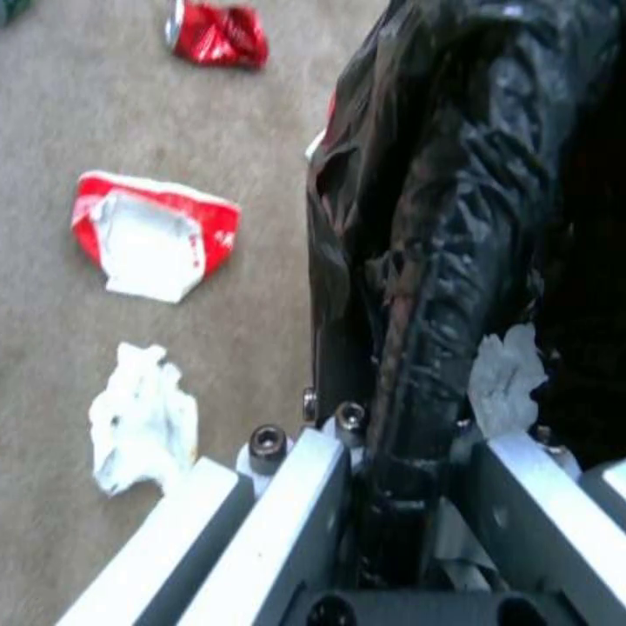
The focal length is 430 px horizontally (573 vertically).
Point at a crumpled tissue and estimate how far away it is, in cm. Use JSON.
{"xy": [143, 420], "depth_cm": 37.0}
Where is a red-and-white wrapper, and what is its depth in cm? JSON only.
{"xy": [152, 236], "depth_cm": 41.1}
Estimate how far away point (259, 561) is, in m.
0.076
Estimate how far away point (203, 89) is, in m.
0.545
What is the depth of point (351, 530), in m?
0.107
